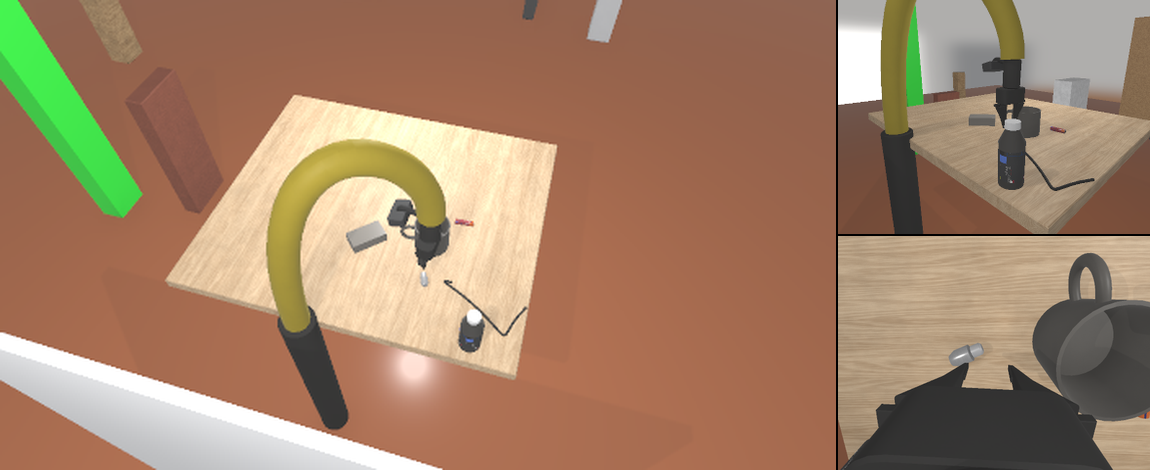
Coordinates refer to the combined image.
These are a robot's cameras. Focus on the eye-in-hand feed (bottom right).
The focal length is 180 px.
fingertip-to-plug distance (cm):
3.6
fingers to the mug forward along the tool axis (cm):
4.1
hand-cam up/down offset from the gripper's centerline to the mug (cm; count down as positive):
-0.4
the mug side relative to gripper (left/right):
right
